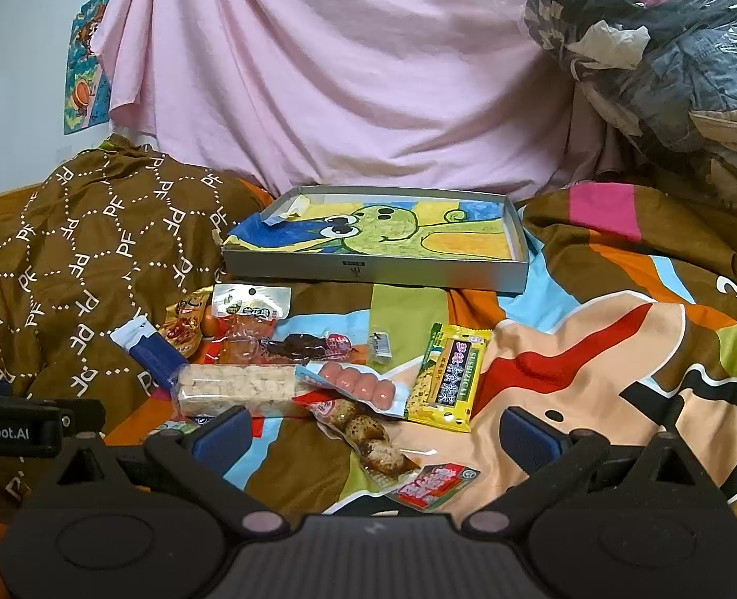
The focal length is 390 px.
**Distance of point (98,52) from the lens? A rough figure will do. Reply in plain English.**
The depth at point (98,52) is 48 cm.

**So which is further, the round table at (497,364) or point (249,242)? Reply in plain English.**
This photo doesn't show any round table.

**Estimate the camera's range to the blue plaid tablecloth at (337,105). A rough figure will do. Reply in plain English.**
I don't see the blue plaid tablecloth anywhere in the frame.

**distance camera point (289,375)
A rough figure will do. Reply in plain English.**
Measured from the camera, point (289,375) is 31 cm away.

**Point to a blue pack, then give the depth in centimeters.**
(152,353), 32 cm

**From where this photo was taken, how far away is the rice cake bar? A rough figure will do. Reply in plain English.**
Along the camera's viewing axis, the rice cake bar is 28 cm out.

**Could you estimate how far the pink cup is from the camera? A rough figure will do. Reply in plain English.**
I'd need a view that shows the pink cup, and this one doesn't.

